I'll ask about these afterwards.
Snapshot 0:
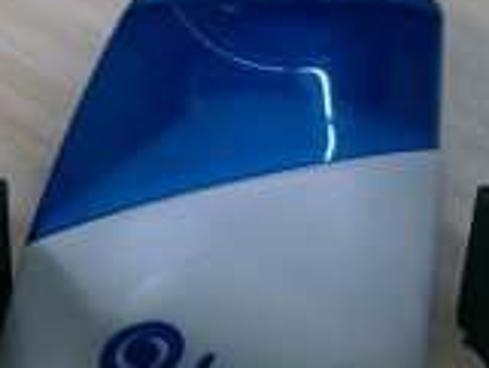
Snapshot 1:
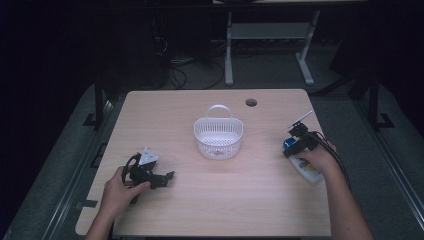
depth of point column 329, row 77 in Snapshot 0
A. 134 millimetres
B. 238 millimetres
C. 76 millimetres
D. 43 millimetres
C.
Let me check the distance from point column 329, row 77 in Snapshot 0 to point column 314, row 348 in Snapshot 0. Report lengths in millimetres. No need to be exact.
30 millimetres
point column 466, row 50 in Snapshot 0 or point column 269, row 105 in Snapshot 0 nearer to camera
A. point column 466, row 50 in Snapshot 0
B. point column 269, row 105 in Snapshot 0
B.
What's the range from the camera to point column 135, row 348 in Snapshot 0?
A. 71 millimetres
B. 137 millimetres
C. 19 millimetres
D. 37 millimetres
A.
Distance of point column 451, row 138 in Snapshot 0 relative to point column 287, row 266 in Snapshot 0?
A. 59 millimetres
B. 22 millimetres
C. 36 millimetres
A.
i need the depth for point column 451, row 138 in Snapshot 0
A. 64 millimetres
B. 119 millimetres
B.
